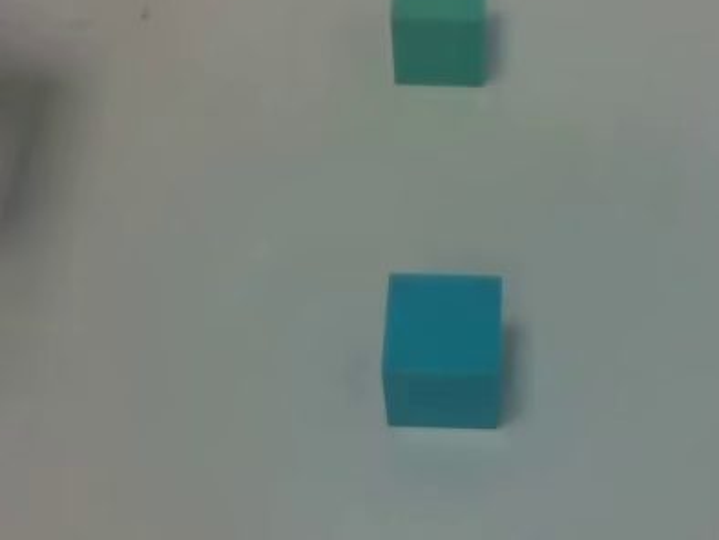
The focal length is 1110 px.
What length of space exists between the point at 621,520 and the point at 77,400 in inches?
7.91

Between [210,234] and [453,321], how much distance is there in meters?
0.128

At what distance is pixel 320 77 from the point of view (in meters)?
0.518

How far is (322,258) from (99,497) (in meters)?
0.127

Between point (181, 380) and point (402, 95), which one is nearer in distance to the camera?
point (181, 380)

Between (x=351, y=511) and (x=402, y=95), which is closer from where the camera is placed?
(x=351, y=511)

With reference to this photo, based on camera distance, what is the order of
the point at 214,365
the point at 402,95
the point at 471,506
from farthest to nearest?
the point at 402,95 → the point at 214,365 → the point at 471,506

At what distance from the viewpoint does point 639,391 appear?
15.93 inches

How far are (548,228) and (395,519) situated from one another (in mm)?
144

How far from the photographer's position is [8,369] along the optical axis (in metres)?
0.426

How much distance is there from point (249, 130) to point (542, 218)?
13.6 centimetres

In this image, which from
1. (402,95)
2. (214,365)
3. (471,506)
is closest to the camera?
(471,506)

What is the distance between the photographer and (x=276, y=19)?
54.3 centimetres

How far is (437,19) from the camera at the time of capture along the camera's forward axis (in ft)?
1.572

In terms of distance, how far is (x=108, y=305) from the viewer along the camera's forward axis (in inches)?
17.43

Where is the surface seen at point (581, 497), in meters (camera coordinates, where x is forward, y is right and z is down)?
(0.380, 0.077, 0.079)

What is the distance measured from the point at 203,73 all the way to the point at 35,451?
0.199 metres

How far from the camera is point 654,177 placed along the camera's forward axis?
18.48 inches

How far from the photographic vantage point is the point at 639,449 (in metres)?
0.390

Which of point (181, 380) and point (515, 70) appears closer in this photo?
point (181, 380)

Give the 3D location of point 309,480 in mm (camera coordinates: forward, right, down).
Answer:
(390, -18, 74)

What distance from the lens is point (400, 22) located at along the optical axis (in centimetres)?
48.3

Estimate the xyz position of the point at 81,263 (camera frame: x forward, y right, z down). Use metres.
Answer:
(0.456, -0.111, -0.002)
